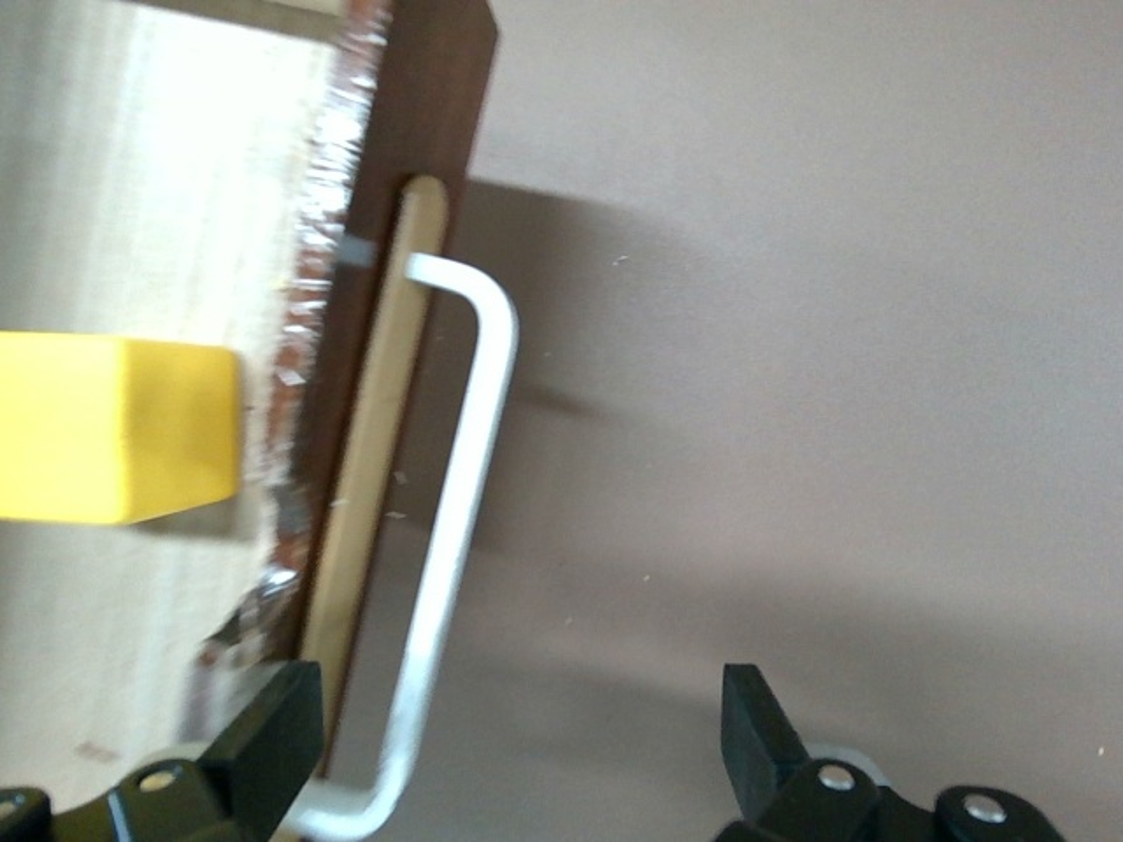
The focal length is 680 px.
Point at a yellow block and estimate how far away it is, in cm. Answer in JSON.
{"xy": [118, 428], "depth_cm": 17.7}
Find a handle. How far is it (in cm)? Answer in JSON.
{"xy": [329, 811], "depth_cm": 18.8}
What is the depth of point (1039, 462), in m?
0.296
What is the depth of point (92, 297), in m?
0.228
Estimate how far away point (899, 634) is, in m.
0.308
